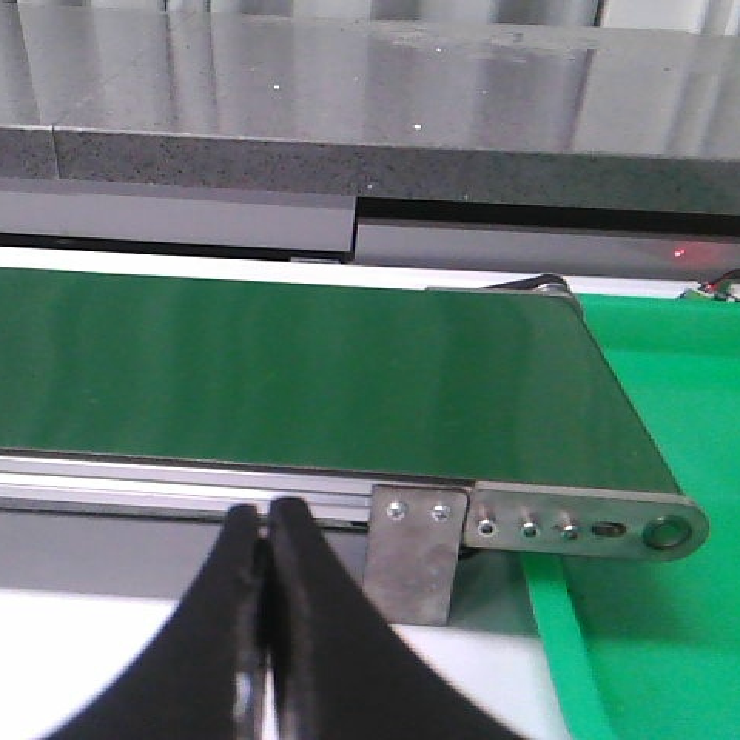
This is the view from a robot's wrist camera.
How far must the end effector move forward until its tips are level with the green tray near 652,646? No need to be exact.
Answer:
around 5 inches
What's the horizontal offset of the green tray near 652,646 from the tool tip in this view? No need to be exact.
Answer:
6 inches to the right
